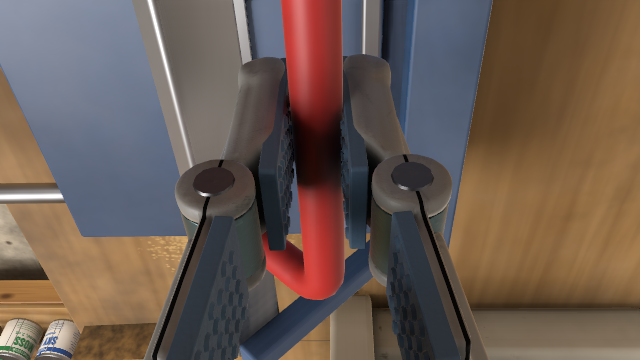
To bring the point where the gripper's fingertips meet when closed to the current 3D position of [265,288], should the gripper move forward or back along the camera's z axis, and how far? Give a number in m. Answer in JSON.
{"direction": "forward", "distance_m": 0.084}

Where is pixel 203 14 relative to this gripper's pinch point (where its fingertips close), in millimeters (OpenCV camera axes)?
(-29, -30, 4)

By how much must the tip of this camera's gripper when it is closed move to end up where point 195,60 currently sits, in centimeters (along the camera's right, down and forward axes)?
(-3.2, -1.9, 0.9)

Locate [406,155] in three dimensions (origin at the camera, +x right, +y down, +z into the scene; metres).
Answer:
(0.017, -0.005, 0.107)

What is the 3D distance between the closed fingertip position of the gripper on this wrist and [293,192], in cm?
16.7

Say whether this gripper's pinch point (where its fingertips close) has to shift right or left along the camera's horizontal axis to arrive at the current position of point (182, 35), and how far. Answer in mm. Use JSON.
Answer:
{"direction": "left", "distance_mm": 33}

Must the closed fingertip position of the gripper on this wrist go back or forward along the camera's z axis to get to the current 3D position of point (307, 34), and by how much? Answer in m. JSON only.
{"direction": "back", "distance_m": 0.029}

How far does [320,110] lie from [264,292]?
12.1 cm

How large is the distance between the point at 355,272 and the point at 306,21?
16.3cm

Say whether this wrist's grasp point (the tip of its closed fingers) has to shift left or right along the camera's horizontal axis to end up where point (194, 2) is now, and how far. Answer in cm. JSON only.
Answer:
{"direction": "left", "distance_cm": 3.0}

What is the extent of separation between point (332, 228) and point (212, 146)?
4.6 cm

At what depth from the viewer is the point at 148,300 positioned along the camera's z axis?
50.5 cm

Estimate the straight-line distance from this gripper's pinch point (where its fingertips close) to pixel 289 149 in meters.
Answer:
0.012

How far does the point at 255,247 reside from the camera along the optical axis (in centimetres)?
11.0

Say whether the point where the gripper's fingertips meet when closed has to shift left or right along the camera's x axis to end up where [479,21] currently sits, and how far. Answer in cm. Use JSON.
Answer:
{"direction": "right", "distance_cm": 6.2}

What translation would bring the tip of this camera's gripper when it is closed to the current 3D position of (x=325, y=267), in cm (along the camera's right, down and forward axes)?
(0.3, 3.7, 1.8)

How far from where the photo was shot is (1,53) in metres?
0.248

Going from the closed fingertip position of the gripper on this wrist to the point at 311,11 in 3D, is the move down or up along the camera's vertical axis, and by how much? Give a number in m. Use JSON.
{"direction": "up", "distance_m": 0.019}

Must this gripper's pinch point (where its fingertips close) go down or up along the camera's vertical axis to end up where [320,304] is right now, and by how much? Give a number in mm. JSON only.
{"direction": "down", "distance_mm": 66}

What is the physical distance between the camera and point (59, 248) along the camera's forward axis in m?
0.460
